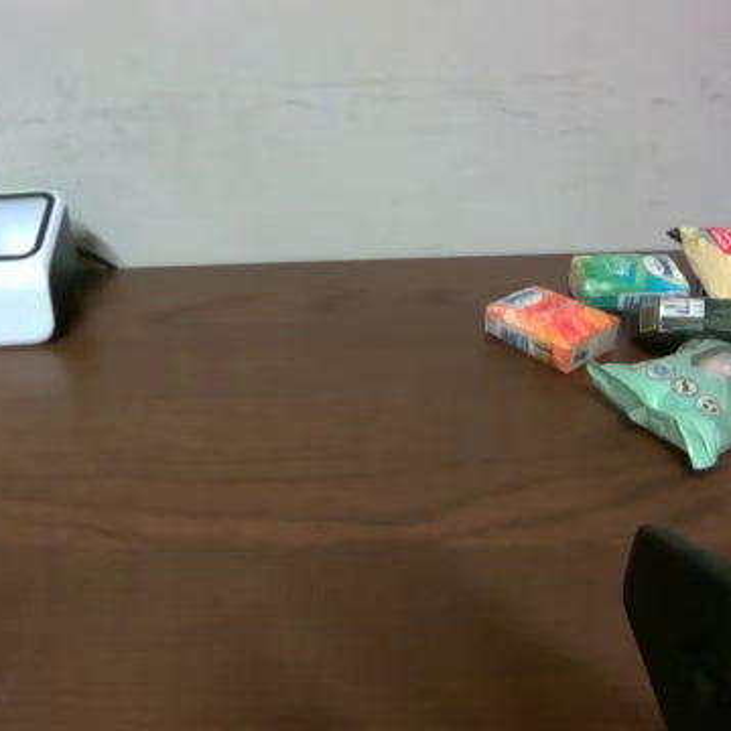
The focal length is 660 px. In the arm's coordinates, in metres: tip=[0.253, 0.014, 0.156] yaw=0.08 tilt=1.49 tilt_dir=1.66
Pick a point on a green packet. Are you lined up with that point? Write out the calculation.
Green packet: at (709, 394)
Where the gripper would land if it went straight down: below the picture
Gap right in the picture ≈ 0.228 m
Gap up in the picture ≈ 0.236 m
Picture right, in the arm's axes = (cos(yaw), sin(yaw)) = (cos(0.08), sin(0.08)) = (0.997, 0.080)
Picture up, in the arm's axes = (-sin(yaw), cos(yaw)) = (-0.080, 0.997)
Move = gap right × picture right + gap up × picture up = 0.228 × (0.997, 0.080) + 0.236 × (-0.080, 0.997) = (0.208, 0.254) m
New position = tip + move = (0.253, 0.014) + (0.208, 0.254) = (0.461, 0.268) m
Length of the move = √(0.208² + 0.254²) = 0.328 m
Lined up (within 0.02 m)? 0.328 ≥ 0.02, so no
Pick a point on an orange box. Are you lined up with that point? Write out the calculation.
Orange box: at (555, 327)
Where the gripper would land if it went straight down: below the picture
Gap right in the picture ≈ 0.175 m
Gap up in the picture ≈ 0.319 m
Picture right, in the arm's axes = (cos(yaw), sin(yaw)) = (cos(0.08), sin(0.08)) = (0.997, 0.080)
Picture up, in the arm's axes = (-sin(yaw), cos(yaw)) = (-0.080, 0.997)
Move = gap right × picture right + gap up × picture up = 0.175 × (0.997, 0.080) + 0.319 × (-0.080, 0.997) = (0.149, 0.332) m
New position = tip + move = (0.253, 0.014) + (0.149, 0.332) = (0.402, 0.346) m
Length of the move = √(0.149² + 0.332²) = 0.364 m
Lined up (within 0.02 m)? 0.364 ≥ 0.02, so no
